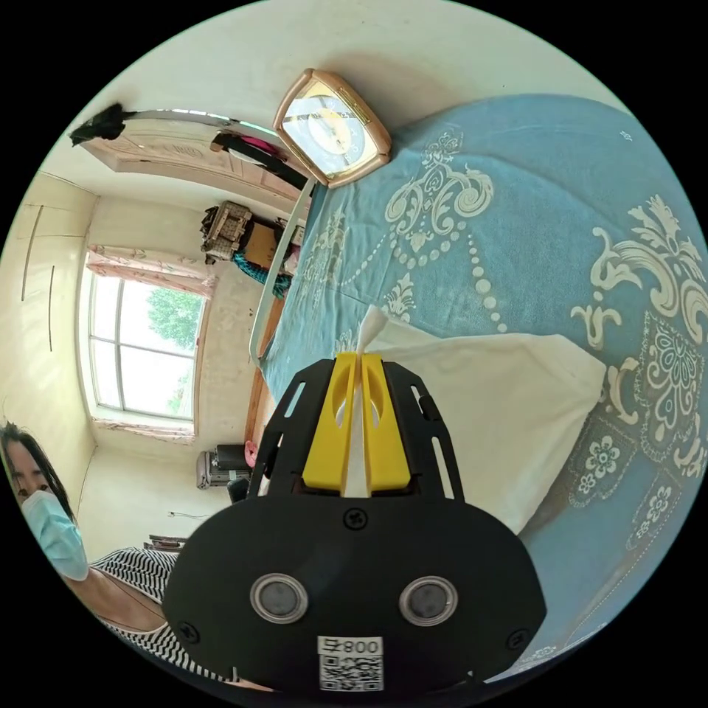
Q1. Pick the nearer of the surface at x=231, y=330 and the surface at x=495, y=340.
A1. The surface at x=495, y=340.

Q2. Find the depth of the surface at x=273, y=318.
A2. 354.6 cm.

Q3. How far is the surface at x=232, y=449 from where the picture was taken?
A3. 397.3 cm.

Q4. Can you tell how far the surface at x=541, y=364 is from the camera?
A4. 18.9 cm.

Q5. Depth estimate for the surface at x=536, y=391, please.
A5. 19.0 cm.

